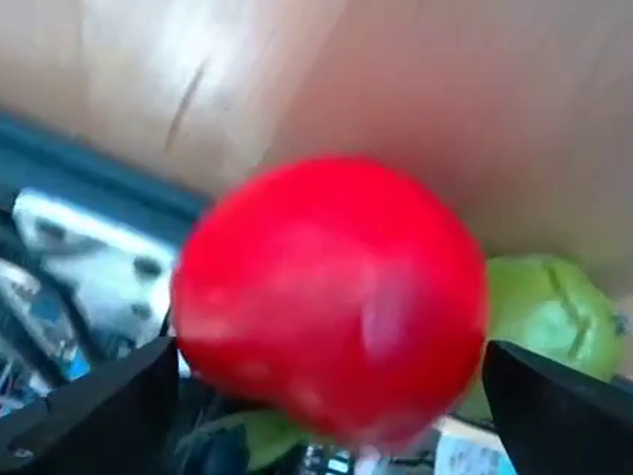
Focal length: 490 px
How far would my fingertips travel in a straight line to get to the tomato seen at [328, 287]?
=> Close to 0.028 m.
